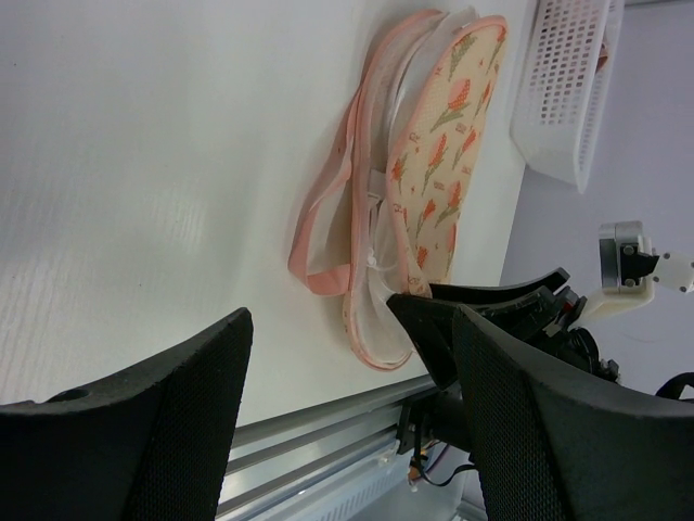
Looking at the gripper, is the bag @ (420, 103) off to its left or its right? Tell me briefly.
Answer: For alignment with the bag @ (420, 103), the direction of travel is right.
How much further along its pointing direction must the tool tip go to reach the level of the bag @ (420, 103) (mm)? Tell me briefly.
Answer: The approach-axis offset between the TCP and the bag @ (420, 103) is 205 mm.
